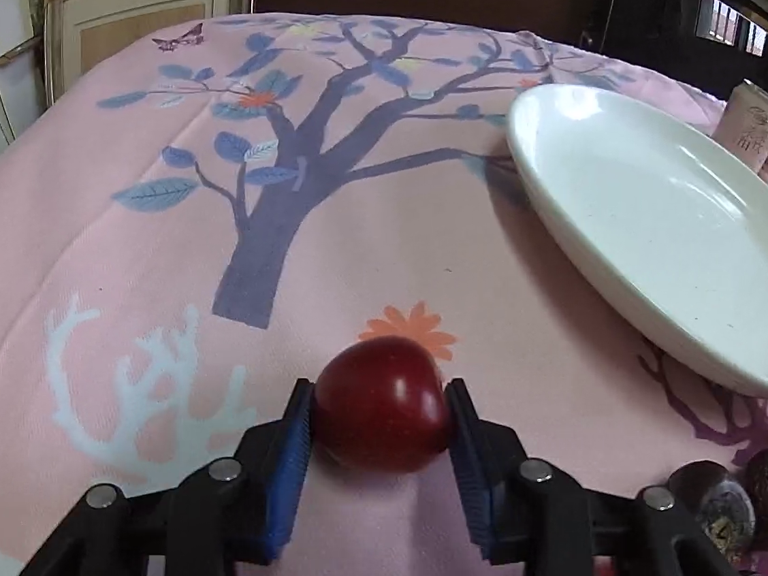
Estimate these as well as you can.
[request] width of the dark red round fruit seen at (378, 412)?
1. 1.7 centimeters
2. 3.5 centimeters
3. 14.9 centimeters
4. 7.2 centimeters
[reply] 2
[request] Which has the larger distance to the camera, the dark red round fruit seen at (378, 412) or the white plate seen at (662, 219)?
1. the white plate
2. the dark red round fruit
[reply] 1
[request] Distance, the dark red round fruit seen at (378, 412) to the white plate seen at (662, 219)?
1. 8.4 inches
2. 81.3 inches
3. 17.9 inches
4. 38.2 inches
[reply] 1
